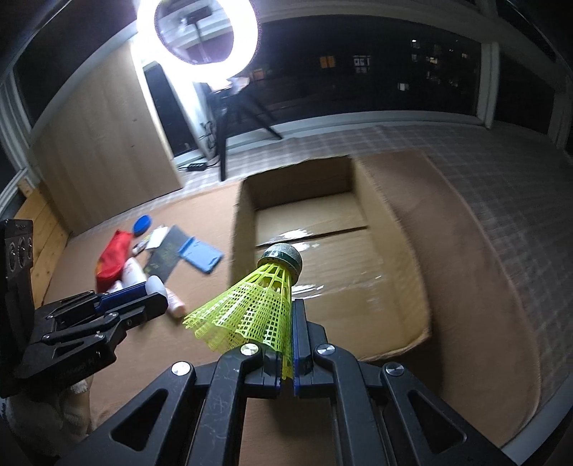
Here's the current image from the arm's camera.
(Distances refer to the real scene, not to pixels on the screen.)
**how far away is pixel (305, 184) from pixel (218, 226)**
6.1 inches

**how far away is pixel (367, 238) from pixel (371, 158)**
8.0 inches

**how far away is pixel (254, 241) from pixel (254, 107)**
15.7 inches

